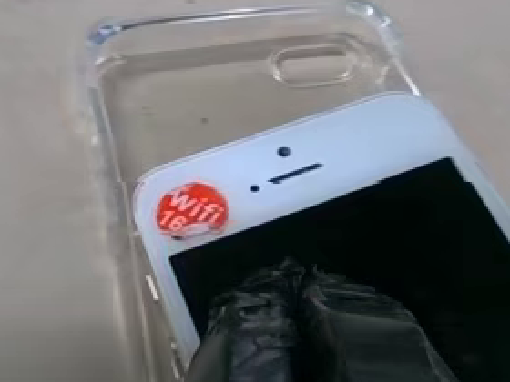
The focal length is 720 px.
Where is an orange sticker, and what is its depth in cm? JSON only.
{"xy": [195, 208], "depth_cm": 11.3}
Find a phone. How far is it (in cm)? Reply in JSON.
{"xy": [365, 190], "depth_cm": 12.0}
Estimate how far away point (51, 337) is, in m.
0.101
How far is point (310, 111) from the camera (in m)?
0.122
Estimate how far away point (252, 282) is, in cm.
10.3
